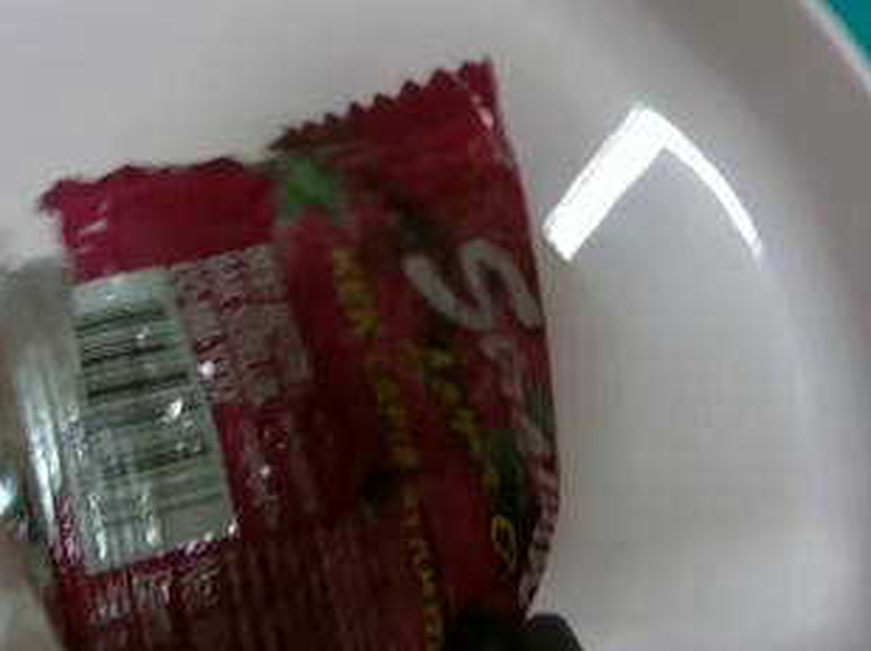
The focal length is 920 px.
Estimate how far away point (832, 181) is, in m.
0.104
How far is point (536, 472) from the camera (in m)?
0.104
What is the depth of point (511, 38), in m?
0.110
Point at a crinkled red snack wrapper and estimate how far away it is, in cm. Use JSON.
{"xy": [297, 452], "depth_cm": 10.1}
